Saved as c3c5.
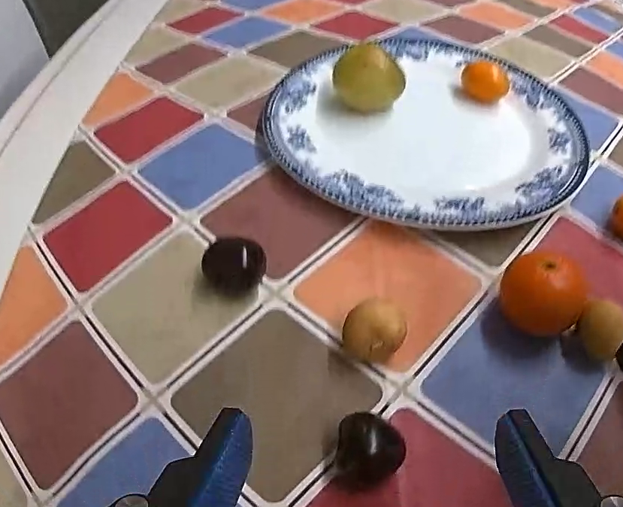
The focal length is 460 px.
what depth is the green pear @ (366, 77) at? 0.283 m
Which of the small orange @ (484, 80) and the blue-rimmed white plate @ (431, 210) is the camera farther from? the small orange
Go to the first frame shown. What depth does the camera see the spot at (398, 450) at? 0.155 m
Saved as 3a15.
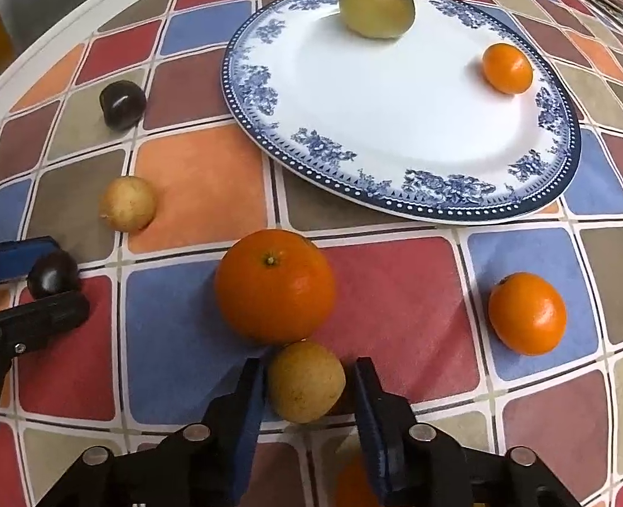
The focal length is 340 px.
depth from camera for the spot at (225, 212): 0.150 m
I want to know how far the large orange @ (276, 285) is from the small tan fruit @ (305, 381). 0.031 m
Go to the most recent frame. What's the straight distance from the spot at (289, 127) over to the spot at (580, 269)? 0.163 m
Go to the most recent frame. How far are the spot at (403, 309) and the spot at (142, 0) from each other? 0.356 m
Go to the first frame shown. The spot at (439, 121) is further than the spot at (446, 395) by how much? 0.118 m
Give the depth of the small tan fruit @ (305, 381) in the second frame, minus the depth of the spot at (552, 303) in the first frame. -0.076 m
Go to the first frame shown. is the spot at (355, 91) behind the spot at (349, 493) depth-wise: yes
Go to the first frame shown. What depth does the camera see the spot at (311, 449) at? 0.173 m
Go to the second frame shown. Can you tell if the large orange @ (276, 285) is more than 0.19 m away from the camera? no
